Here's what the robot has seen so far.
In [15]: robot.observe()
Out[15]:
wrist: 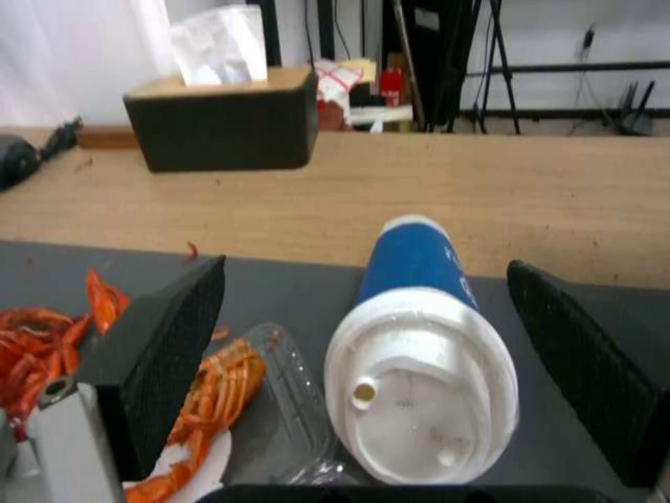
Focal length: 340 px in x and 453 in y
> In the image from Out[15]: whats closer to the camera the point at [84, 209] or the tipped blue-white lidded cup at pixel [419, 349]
tipped blue-white lidded cup at pixel [419, 349]
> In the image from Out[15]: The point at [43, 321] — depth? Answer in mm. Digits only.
261
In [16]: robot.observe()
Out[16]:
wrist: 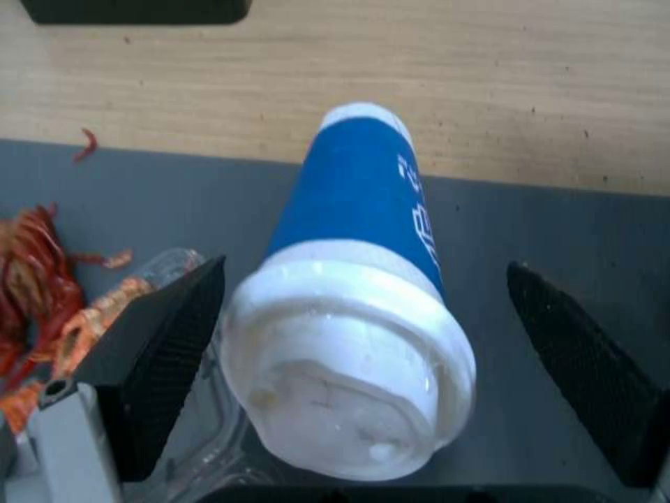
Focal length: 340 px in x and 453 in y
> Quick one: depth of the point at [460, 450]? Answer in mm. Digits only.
160
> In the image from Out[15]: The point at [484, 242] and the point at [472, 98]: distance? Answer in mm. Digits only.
2322
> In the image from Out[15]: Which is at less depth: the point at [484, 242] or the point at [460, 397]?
point at [460, 397]
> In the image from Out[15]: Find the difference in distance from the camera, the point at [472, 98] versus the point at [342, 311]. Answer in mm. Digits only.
2072
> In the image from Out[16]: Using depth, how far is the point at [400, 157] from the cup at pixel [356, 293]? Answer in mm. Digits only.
86
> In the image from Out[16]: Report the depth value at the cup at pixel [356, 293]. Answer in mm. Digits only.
98
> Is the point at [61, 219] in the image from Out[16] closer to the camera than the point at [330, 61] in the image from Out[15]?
yes
